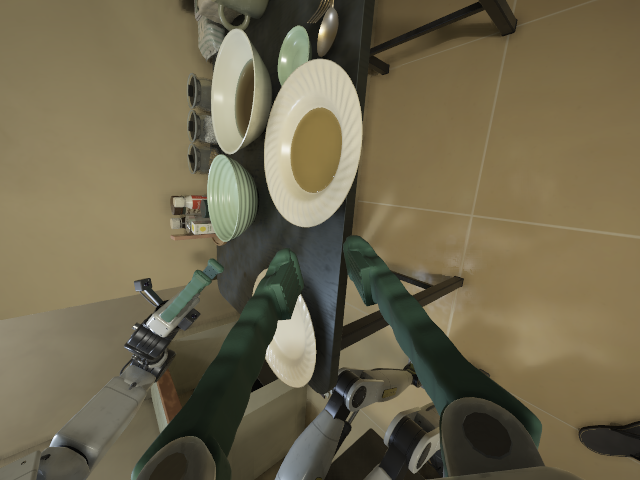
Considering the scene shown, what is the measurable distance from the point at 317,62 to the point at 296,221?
242 millimetres

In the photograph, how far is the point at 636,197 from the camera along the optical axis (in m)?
0.644

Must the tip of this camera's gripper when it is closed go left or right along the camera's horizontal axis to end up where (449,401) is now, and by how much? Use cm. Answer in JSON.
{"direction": "right", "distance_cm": 3.4}

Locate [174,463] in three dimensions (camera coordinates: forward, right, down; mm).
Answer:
(63, -37, 56)

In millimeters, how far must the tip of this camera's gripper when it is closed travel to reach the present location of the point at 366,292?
45

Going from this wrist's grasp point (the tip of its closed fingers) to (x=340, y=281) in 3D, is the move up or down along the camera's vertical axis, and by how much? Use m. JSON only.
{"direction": "down", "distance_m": 0.054}

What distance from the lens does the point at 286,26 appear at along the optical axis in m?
0.466

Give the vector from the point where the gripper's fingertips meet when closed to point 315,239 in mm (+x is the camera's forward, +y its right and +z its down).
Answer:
(283, -10, -17)

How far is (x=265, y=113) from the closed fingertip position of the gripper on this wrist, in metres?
0.426

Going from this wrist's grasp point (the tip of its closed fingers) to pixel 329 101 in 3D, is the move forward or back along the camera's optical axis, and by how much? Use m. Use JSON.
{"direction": "forward", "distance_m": 0.193}

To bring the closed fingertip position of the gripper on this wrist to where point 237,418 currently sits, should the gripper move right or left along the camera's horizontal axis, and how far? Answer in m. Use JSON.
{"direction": "left", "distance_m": 0.032}

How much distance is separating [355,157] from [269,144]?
0.228 metres

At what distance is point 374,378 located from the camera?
857mm

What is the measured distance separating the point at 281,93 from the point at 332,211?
0.244 meters

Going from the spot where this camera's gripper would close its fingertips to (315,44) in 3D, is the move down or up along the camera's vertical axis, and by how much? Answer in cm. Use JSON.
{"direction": "up", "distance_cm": 33.7}

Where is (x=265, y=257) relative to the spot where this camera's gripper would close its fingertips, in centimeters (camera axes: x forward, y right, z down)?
(43.6, -13.5, 2.6)

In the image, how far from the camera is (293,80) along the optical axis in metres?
0.415

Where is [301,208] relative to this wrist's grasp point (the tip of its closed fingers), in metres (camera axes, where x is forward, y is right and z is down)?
(0.260, -0.034, -0.071)

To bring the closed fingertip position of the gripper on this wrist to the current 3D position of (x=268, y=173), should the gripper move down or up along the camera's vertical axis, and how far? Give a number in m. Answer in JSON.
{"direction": "up", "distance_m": 0.149}

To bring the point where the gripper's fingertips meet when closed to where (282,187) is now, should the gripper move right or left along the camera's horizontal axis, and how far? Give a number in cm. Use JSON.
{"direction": "left", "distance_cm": 7.3}
